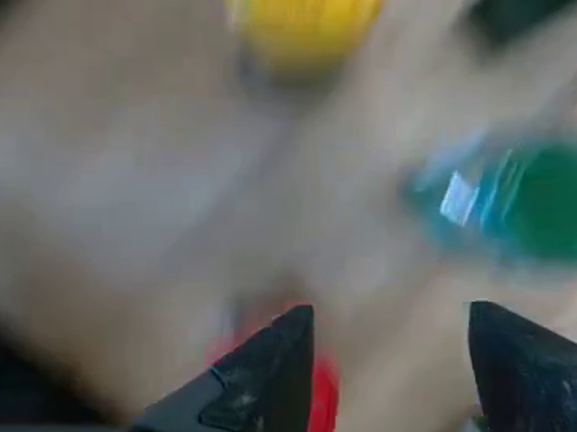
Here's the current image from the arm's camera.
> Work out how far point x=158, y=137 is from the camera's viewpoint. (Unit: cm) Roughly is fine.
25 cm.
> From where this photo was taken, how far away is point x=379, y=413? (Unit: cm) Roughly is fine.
27 cm.
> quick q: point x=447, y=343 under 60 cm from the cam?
Yes.
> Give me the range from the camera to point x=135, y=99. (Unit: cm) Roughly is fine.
25 cm.
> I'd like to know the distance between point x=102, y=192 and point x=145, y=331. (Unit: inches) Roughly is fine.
3 in.
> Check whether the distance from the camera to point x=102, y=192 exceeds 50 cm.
No.
